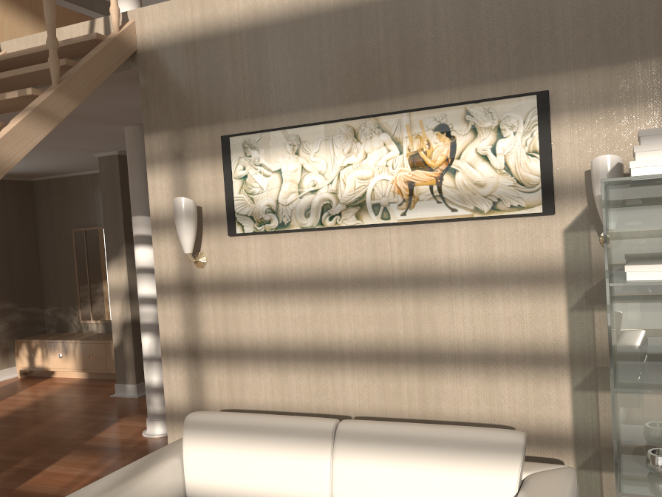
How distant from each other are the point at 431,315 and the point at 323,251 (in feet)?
1.91

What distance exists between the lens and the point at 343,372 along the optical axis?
3024 millimetres

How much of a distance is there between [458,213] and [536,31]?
78 centimetres

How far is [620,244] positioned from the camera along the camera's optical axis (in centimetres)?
226

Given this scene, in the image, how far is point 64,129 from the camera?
5044 mm

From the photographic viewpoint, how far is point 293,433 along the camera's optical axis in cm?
264

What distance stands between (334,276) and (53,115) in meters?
1.42

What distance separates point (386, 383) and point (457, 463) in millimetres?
654

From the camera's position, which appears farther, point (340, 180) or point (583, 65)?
point (340, 180)

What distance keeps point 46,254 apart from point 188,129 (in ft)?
19.0

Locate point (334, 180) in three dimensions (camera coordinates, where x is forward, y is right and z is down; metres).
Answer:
(2.98, 0.02, -0.31)

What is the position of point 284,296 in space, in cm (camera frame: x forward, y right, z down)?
(313, -22, 23)

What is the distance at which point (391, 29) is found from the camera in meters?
2.84

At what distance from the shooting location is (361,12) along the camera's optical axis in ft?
9.51

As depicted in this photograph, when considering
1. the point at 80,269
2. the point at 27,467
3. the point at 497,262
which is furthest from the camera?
the point at 80,269

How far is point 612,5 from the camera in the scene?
248 cm

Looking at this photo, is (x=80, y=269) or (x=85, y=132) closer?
(x=85, y=132)

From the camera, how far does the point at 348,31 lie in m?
2.93

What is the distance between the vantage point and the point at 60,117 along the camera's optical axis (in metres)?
2.92

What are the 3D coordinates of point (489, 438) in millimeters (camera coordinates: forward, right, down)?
(2332, 569, 683)

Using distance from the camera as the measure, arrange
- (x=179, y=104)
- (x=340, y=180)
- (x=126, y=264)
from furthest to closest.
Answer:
1. (x=126, y=264)
2. (x=179, y=104)
3. (x=340, y=180)

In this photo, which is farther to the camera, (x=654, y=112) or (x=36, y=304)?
(x=36, y=304)

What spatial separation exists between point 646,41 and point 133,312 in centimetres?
527
